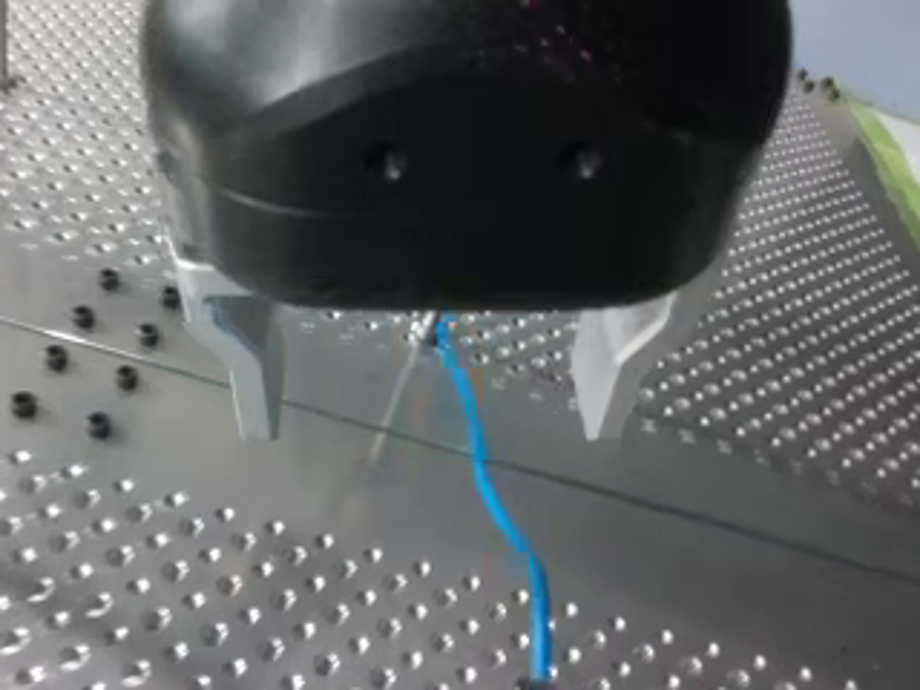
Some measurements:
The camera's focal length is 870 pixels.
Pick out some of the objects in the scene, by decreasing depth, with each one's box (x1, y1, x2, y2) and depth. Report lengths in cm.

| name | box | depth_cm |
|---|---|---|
| small black screw | [115, 365, 141, 391] | 37.1 |
| small black screw | [86, 411, 112, 440] | 35.4 |
| small black screw | [12, 391, 37, 420] | 34.6 |

